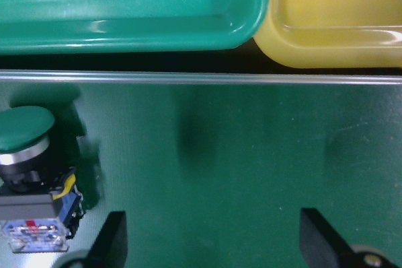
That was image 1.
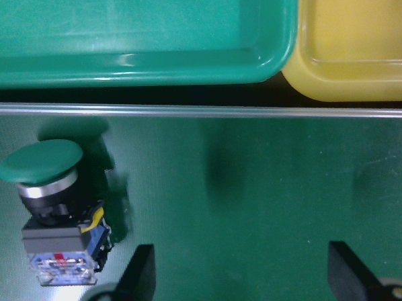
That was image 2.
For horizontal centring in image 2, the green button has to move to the right.
